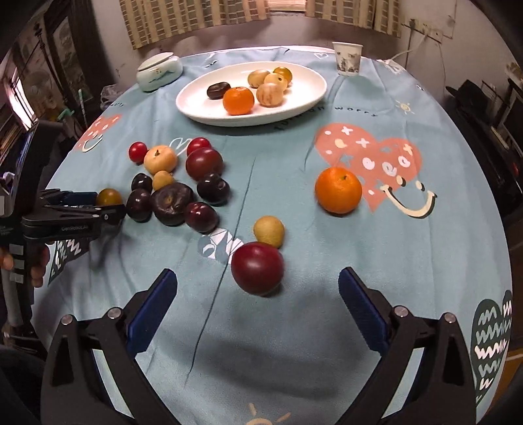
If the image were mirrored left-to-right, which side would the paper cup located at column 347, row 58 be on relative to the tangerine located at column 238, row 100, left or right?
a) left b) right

a)

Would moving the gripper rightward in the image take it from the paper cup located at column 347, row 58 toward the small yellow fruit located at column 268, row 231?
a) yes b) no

b)

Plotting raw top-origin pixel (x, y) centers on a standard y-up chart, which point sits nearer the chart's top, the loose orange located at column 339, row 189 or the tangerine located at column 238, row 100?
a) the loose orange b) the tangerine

a)

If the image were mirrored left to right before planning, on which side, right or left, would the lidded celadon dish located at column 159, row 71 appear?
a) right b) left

a)

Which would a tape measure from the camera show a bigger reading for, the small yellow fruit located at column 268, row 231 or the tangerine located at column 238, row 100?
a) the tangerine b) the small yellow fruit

a)

